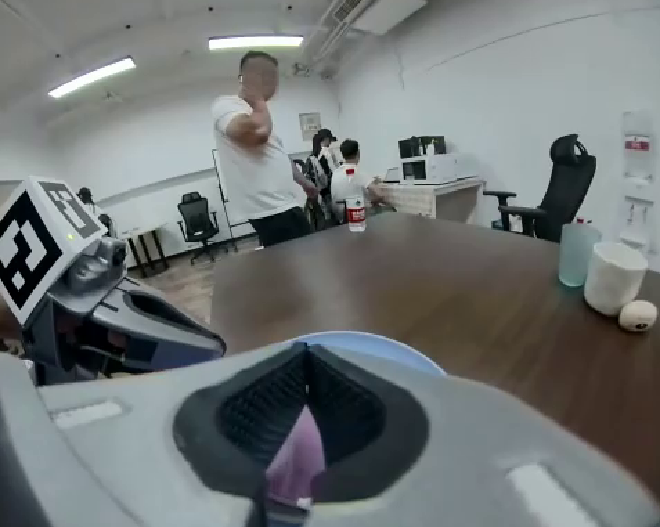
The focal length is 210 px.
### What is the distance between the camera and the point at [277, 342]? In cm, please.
About 31.4cm.

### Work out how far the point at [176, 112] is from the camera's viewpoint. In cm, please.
About 260.7cm.

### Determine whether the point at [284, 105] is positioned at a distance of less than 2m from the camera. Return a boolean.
False

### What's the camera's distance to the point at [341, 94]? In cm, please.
About 371.0cm.

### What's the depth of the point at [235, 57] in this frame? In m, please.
About 2.383m.

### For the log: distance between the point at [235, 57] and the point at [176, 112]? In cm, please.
About 149.5cm.

